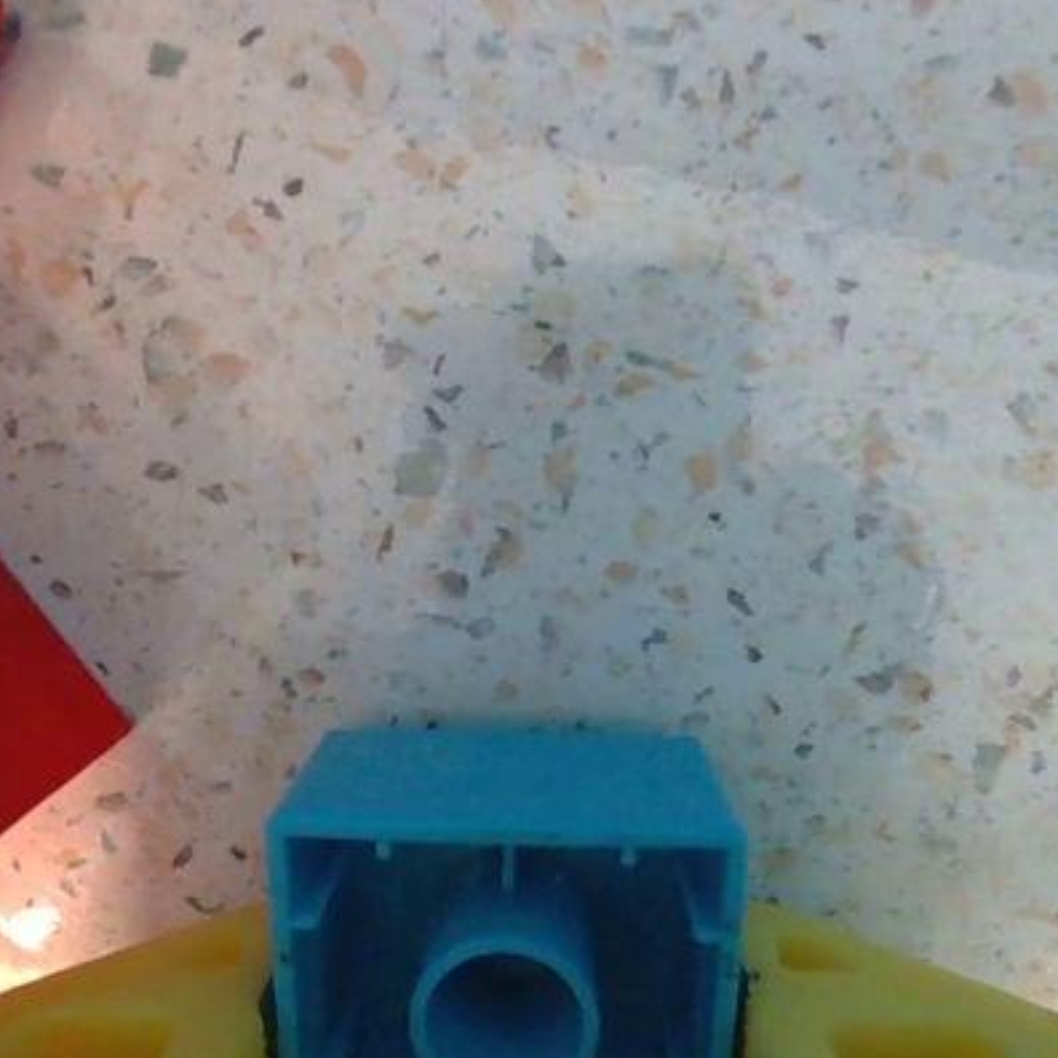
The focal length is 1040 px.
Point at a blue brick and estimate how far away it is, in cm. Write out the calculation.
Location: (506, 904)
Endpoints: (276, 973), (738, 973)
Span in pixels = 738 - 276 = 462 px
Real span ≈ 3.1 cm
Distance = focal length · real span / span in pixels = 1040 · 3.1 / 462 = 7.0 cm
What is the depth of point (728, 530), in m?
0.087
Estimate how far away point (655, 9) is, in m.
0.080
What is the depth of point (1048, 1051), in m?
0.064
